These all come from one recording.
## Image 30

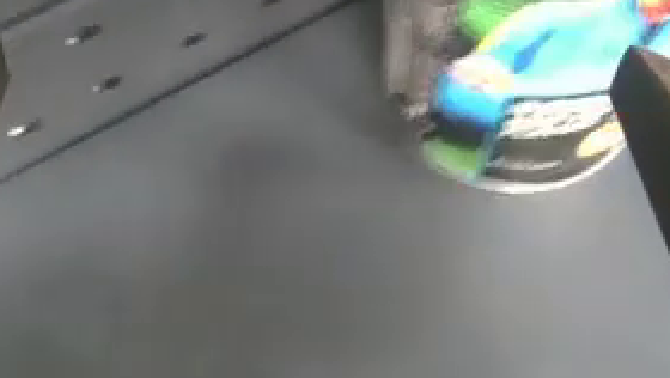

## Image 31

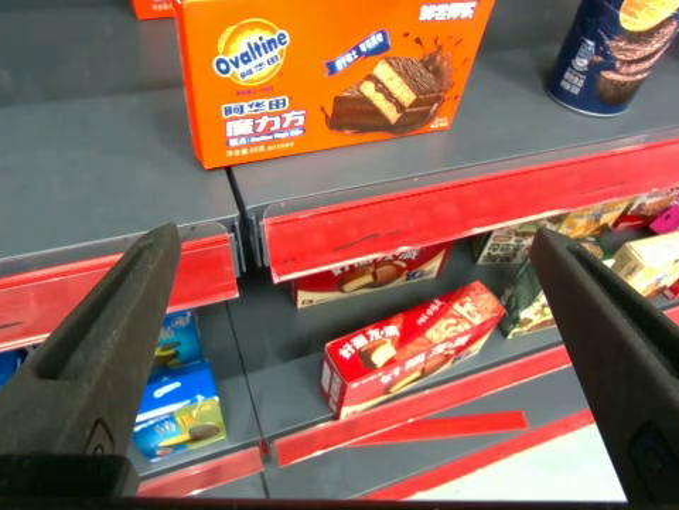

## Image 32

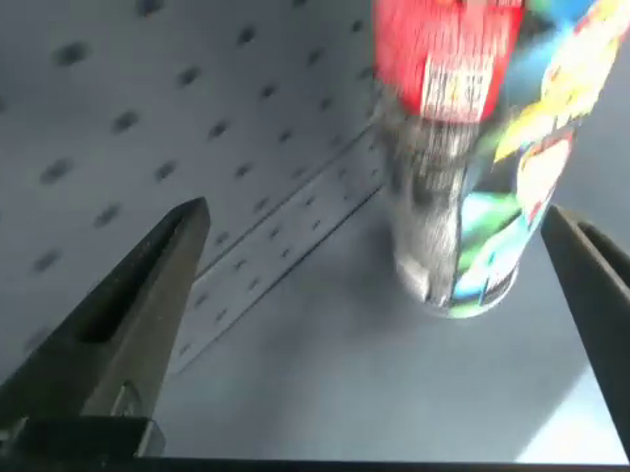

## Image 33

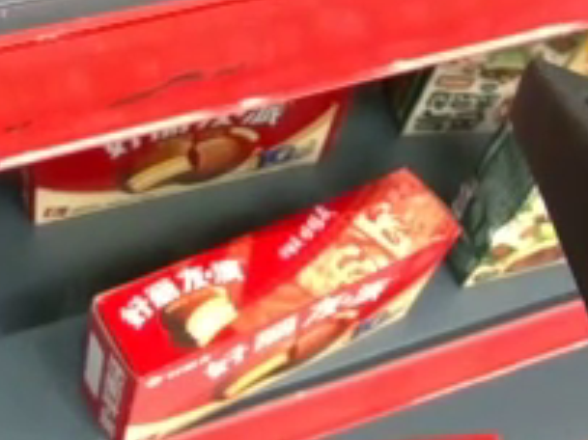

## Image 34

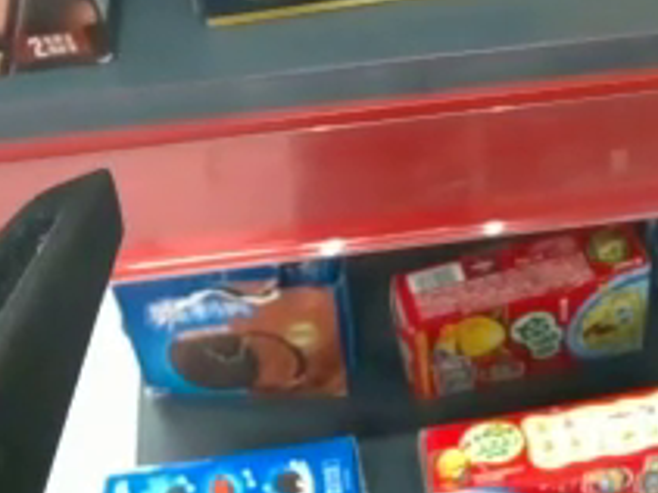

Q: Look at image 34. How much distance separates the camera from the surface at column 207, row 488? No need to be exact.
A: 50 cm
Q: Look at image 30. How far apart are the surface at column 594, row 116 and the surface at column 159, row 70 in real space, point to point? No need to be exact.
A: 11 cm
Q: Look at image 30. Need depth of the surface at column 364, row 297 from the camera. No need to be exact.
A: 19 cm
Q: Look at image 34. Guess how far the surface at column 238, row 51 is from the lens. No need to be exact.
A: 25 cm
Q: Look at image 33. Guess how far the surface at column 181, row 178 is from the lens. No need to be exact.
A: 69 cm
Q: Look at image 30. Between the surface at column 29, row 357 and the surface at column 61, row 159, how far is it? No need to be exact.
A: 5 cm
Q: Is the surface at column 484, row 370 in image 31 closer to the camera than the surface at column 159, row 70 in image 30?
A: no
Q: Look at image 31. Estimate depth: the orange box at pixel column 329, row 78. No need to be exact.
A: 25 cm
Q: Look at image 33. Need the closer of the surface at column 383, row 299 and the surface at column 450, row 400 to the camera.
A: the surface at column 383, row 299
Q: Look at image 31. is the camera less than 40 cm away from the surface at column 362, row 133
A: yes
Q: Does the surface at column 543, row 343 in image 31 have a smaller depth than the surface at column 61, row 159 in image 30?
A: no
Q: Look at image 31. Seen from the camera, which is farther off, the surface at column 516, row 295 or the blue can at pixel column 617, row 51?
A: the surface at column 516, row 295
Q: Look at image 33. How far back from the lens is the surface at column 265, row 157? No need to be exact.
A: 72 cm
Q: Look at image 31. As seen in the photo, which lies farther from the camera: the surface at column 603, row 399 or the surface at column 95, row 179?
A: the surface at column 95, row 179
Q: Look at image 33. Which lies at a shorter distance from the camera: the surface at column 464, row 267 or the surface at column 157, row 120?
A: the surface at column 157, row 120
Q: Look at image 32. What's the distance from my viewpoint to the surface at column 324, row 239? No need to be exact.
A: 26 cm
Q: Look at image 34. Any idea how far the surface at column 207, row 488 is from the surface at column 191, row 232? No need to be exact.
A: 28 cm
